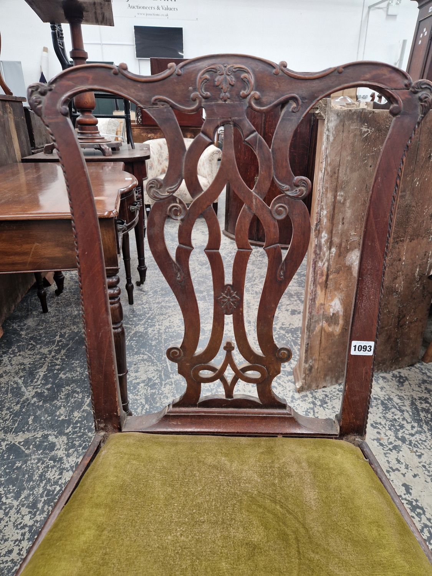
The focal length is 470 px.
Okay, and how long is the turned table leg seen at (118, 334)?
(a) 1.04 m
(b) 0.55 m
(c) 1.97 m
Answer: b
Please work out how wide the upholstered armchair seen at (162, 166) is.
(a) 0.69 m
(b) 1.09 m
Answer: a
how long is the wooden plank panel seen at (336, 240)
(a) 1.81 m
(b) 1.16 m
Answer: b
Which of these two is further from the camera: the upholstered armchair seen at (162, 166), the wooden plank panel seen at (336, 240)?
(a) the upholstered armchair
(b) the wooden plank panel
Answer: a
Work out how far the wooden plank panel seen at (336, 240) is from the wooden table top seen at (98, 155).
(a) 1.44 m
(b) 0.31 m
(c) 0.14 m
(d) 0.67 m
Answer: a
